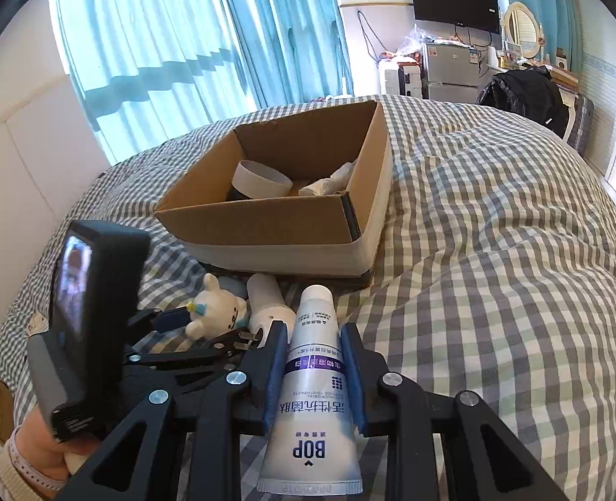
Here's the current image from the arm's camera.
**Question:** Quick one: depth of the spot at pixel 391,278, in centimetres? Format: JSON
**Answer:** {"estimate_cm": 23.3}

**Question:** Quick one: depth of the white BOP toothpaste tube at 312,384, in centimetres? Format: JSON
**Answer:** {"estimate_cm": 8.3}

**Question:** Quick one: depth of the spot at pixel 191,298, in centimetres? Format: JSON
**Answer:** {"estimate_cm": 28.0}

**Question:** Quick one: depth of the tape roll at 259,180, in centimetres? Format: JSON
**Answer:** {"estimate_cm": 30.0}

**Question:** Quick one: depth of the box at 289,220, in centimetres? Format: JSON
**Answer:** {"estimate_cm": 18.8}

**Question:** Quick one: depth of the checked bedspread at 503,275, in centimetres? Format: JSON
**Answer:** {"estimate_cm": 15.6}

